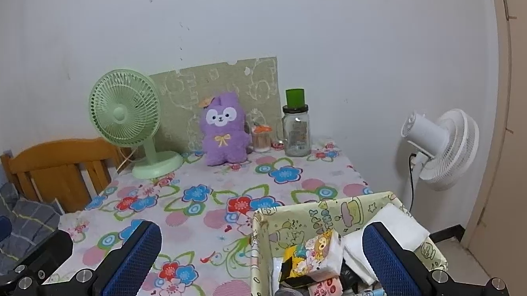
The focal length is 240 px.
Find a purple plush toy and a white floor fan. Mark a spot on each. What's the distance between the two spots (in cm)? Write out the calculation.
Purple plush toy: pixel (222, 121), depth ≈ 68.5 cm
White floor fan: pixel (446, 145), depth ≈ 61.2 cm
Difference across the image ≈ 70.1 cm
Depth difference = 68.5 - 61.2 = 7.3 cm
Distance = sqrt(difference across the image^2 + depth difference^2) = sqrt(70.1^2 + 7.3^2) = 70.5 cm
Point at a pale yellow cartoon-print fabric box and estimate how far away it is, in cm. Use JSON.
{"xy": [279, 228], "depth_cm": 31.3}
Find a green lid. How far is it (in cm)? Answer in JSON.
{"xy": [294, 96], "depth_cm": 63.2}
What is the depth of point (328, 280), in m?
0.220
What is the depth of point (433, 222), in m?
1.029
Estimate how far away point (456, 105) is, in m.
0.762
